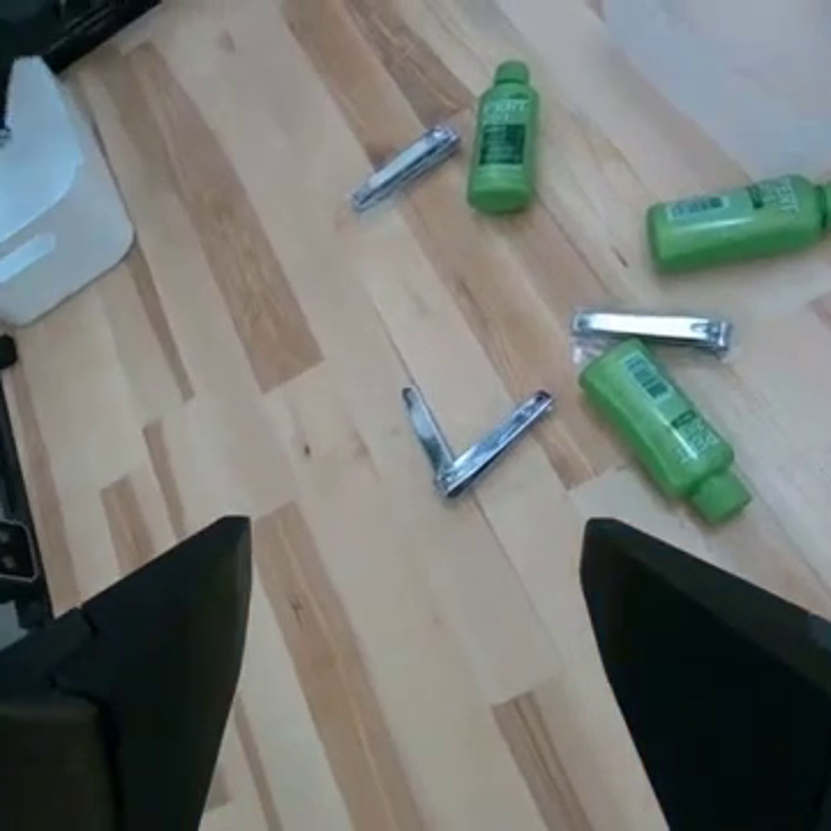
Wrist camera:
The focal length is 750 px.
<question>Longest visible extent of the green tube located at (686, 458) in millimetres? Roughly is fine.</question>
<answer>100</answer>
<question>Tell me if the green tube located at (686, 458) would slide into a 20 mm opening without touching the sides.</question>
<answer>no</answer>
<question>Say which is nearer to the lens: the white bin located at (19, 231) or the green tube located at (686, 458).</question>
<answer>green tube</answer>
